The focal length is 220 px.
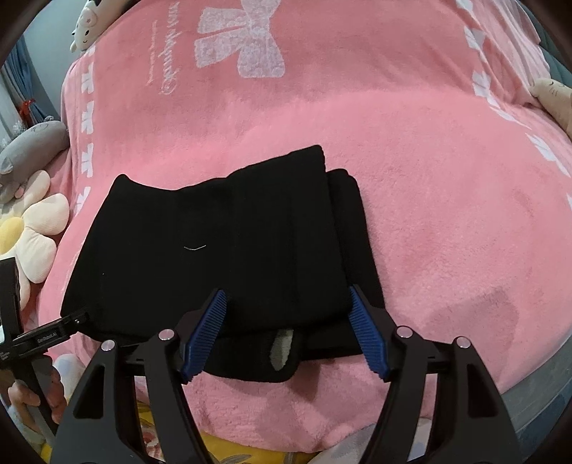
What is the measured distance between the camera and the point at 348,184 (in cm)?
18.2

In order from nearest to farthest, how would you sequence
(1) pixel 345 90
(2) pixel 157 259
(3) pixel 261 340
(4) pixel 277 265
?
1. (3) pixel 261 340
2. (4) pixel 277 265
3. (2) pixel 157 259
4. (1) pixel 345 90

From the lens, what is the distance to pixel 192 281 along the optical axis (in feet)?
0.550

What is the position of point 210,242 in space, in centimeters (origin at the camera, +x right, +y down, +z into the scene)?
(-6.5, 0.9, 18.6)

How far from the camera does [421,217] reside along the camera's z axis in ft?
0.538

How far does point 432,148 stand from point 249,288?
0.842 feet

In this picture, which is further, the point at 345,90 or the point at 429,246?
the point at 345,90

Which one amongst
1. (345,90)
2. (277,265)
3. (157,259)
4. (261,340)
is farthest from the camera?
(345,90)

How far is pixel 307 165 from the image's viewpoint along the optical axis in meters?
0.179

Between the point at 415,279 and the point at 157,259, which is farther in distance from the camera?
the point at 157,259

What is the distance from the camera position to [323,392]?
0.370 feet

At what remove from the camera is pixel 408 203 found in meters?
0.176

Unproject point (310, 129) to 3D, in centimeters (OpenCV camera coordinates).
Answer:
(3.9, -15.9, 31.4)

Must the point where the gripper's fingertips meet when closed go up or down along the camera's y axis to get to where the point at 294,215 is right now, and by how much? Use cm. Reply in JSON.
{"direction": "up", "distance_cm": 4.9}

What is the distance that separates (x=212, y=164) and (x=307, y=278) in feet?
1.032

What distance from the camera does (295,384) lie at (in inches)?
4.78

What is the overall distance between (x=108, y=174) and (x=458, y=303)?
789 mm

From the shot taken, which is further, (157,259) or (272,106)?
(272,106)

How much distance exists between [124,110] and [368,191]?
0.656 meters

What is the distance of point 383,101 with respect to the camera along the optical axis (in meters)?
0.316

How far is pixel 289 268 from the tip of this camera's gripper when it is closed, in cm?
1.7

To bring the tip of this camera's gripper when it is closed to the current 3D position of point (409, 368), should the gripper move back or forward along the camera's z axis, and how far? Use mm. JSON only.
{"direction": "back", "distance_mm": 76}

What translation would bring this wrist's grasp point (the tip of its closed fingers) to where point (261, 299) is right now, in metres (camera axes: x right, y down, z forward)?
(-0.016, 0.006, 0.003)

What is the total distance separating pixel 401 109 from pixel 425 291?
0.308m

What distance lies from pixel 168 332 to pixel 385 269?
14.4 cm

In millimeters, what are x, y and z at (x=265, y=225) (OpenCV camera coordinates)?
(-14, -5, 163)

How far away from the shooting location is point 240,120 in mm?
421
